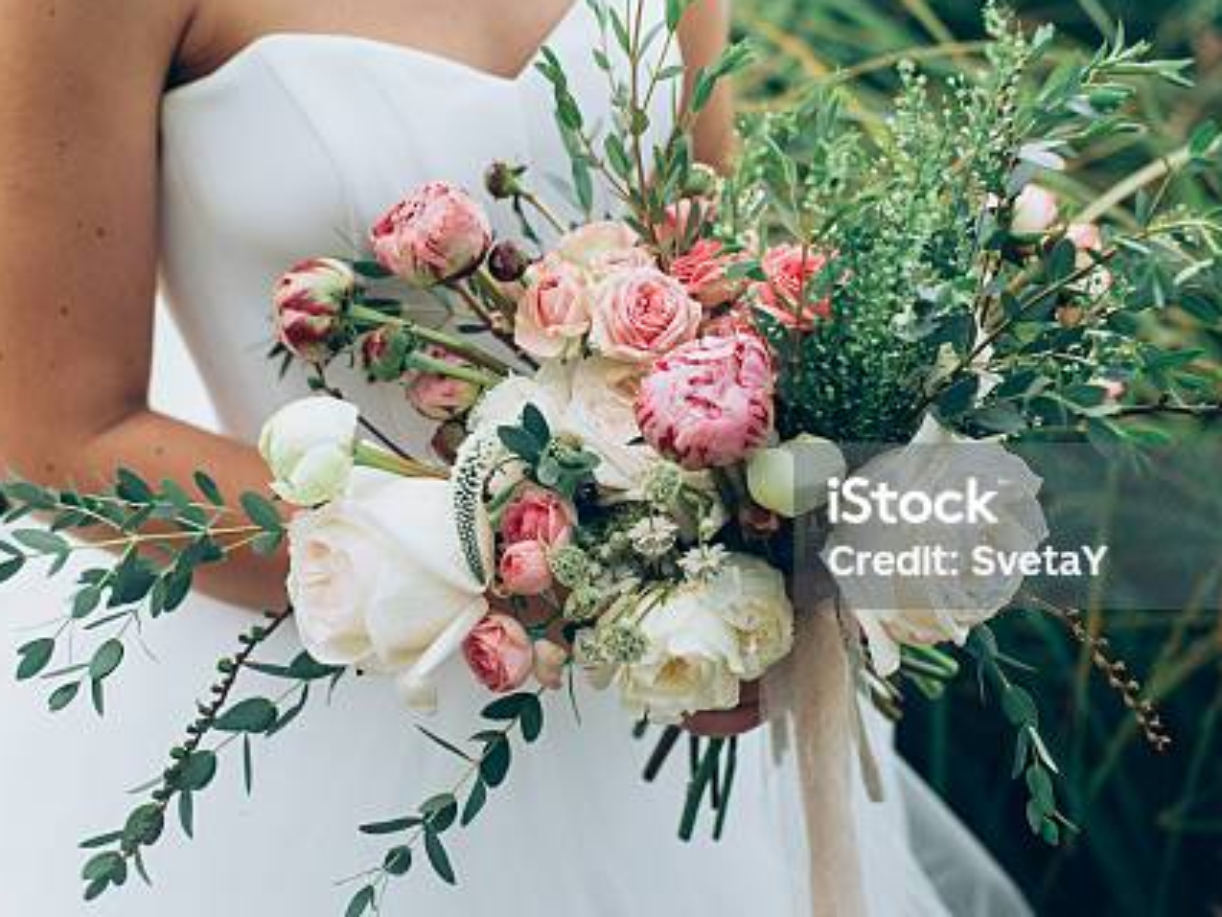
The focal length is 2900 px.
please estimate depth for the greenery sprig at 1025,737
~117.8 centimetres
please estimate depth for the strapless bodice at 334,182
~146.5 centimetres
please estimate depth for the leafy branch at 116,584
~120.5 centimetres
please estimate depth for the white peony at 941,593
~118.5 centimetres
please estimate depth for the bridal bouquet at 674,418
~115.7 centimetres
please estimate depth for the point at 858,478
~118.1 centimetres
